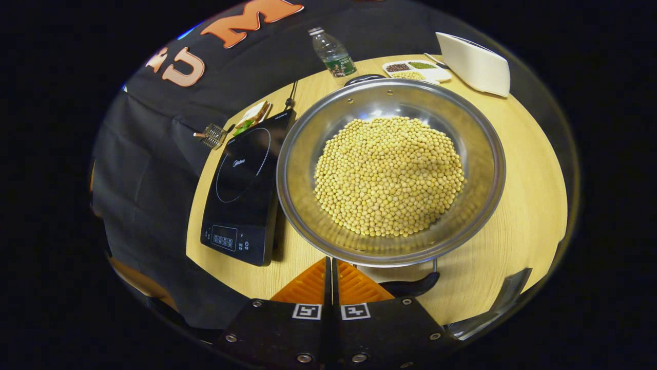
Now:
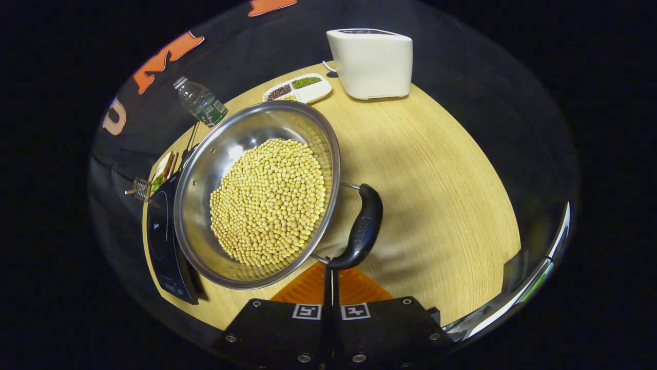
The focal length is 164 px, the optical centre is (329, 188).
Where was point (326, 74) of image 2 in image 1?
[436, 64]
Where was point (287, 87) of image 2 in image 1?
[405, 65]
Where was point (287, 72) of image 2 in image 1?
[392, 55]
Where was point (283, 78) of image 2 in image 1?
[393, 59]
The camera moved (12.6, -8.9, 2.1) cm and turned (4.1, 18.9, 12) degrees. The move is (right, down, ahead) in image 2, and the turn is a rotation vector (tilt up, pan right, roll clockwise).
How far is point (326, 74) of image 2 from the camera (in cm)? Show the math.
Match in image 1: (436, 64)
Lens distortion: too large to triangulate
Depth by eye ≈ 33.3 cm
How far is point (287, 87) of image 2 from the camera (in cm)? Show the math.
Match in image 1: (405, 65)
Lens distortion: too large to triangulate
Depth by eye ≈ 31.9 cm
